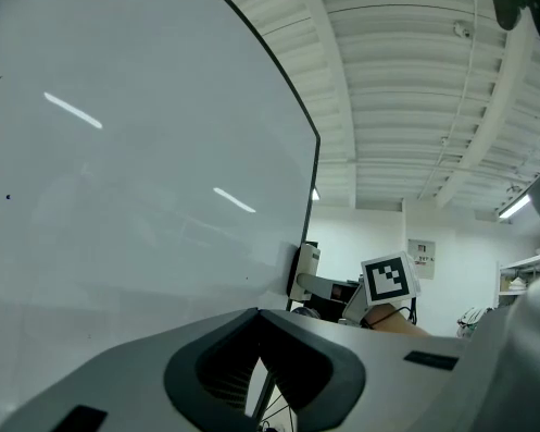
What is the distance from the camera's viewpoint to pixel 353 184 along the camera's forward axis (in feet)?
8.294

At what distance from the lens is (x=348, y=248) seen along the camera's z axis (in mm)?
2790

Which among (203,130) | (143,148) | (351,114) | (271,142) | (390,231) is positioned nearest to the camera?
(143,148)

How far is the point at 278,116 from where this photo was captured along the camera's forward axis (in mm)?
305

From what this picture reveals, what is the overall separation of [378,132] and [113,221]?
228.0 centimetres

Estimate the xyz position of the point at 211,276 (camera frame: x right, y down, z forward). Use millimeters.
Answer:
(-71, 74, 184)

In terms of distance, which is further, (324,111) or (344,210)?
(344,210)

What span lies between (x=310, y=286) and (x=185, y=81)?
1.192 ft

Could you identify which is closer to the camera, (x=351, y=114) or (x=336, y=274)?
(x=351, y=114)

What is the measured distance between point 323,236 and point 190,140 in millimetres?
3160

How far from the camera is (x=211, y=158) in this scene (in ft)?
0.601

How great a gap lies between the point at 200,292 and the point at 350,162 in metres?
2.322

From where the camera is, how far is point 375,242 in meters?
2.660

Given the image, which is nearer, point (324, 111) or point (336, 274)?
point (324, 111)

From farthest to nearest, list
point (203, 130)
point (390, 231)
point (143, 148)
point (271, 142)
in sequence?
1. point (390, 231)
2. point (271, 142)
3. point (203, 130)
4. point (143, 148)

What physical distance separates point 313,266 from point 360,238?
9.628ft

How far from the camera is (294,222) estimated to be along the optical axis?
352 mm

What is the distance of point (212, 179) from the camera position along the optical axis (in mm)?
186

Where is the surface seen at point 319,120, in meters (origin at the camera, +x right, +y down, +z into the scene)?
(0.580, -1.103, 1.719)

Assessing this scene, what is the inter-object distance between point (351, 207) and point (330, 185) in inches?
26.69

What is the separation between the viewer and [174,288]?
5.76 inches

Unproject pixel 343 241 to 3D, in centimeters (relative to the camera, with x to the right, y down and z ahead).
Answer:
(136.8, 45.4, 288.6)

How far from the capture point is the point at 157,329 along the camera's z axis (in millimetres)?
126
